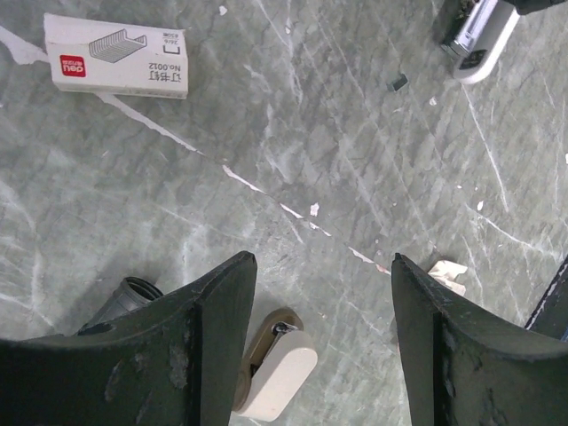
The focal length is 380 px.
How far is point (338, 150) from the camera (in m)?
0.243
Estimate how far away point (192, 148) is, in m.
0.206
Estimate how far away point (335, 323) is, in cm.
27.2
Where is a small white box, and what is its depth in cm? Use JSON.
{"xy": [110, 58], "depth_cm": 16.5}
